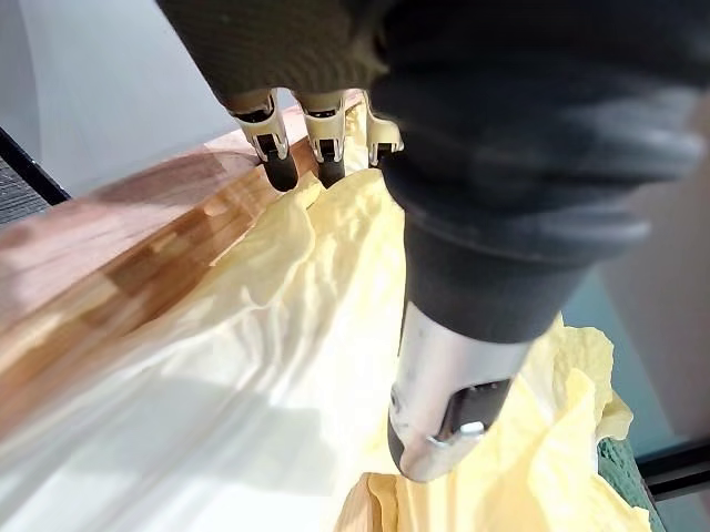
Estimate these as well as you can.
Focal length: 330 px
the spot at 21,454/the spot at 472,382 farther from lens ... the spot at 21,454
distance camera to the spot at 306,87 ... 8.1 cm
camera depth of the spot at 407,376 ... 8.4 cm
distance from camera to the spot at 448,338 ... 7.0 cm
